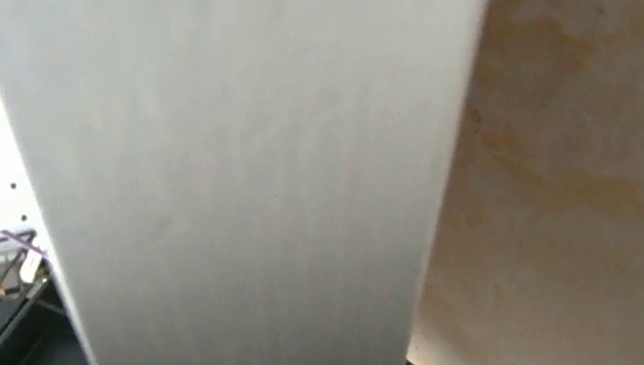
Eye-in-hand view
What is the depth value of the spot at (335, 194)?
around 2.0 in
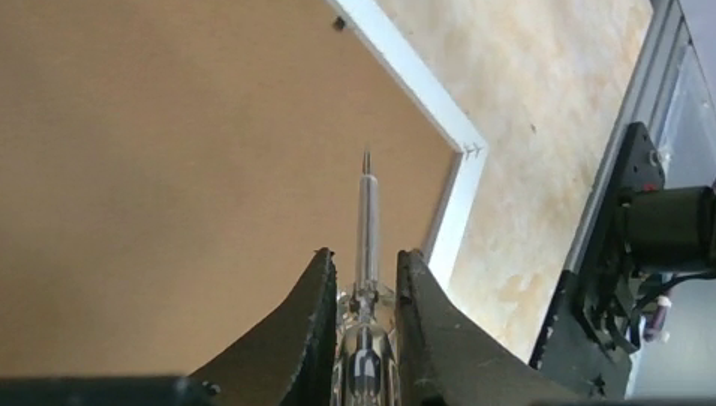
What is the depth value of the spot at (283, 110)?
around 9.9 in
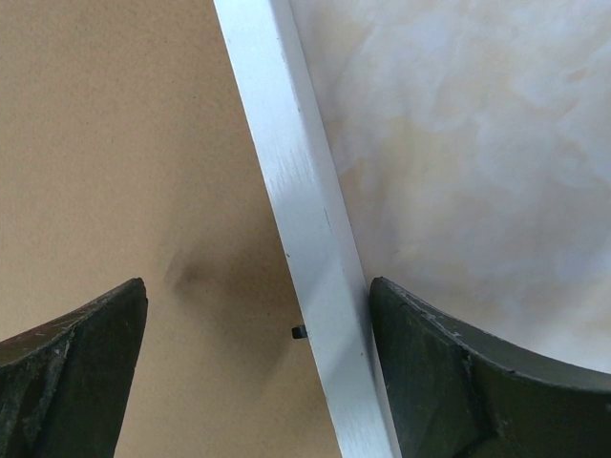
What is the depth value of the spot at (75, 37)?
around 6.6 in
